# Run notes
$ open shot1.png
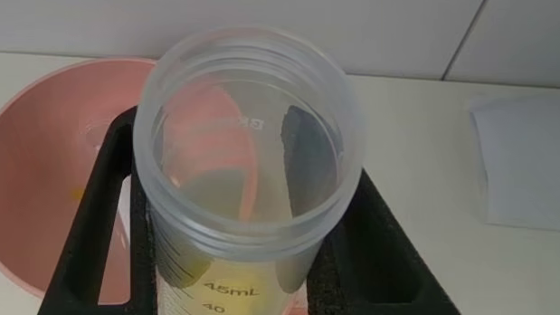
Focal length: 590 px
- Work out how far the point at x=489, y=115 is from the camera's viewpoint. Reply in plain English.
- The point at x=489, y=115 sits about 42.4 centimetres away.
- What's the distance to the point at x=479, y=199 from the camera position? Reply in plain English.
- 39.8 centimetres.
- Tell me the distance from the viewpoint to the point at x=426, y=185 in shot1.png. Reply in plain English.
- It's about 40.0 centimetres away.
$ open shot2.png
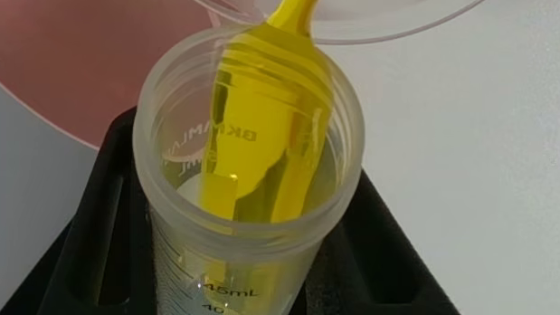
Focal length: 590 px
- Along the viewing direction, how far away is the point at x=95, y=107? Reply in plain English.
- Roughly 25.4 centimetres from the viewpoint.
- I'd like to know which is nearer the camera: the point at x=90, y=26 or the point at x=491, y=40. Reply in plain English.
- The point at x=491, y=40, I think.
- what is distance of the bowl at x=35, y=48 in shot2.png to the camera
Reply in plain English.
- That's 25.3 centimetres.
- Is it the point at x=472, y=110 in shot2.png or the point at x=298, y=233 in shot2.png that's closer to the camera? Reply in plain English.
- The point at x=298, y=233 in shot2.png is nearer the lens.
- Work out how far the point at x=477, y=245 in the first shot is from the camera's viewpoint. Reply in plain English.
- Close to 38.1 centimetres.
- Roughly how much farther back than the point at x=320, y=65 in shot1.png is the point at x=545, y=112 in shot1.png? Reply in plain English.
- About 33.2 centimetres.
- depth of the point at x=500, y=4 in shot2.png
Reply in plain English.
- Around 21.1 centimetres.
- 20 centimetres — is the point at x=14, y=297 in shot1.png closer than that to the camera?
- no
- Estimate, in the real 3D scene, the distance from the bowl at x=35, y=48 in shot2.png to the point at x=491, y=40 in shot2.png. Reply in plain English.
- Roughly 18.9 centimetres.
